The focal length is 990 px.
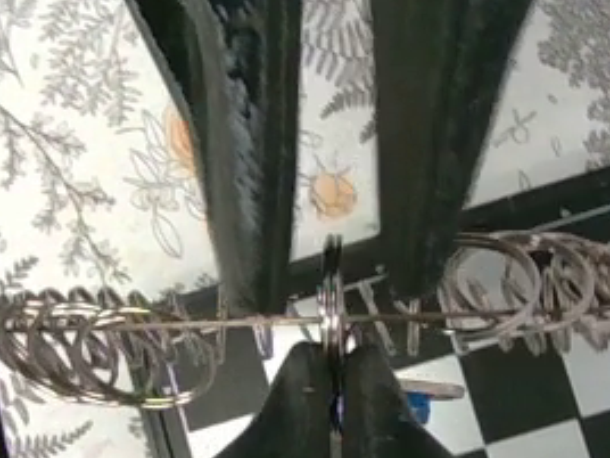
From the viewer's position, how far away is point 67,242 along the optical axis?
412 millimetres

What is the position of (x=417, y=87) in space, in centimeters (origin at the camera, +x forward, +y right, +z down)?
(13.0, 1.5, -1.9)

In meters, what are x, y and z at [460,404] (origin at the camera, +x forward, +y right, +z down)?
(0.364, 0.058, 0.065)

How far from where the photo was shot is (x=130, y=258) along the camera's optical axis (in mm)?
408

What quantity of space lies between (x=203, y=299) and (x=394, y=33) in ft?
0.847

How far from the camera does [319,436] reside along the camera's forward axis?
0.105m

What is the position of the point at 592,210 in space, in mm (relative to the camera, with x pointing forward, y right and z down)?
(368, 109, -7)

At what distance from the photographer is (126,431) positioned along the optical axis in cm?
39.8

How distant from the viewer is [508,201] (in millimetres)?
375

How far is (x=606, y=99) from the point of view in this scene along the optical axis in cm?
39.3

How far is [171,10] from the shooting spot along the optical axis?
0.137 metres

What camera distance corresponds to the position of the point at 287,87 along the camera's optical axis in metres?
0.115

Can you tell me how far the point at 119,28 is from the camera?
42.1cm

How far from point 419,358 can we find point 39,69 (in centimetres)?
20.2

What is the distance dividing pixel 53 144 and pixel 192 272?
0.081 m
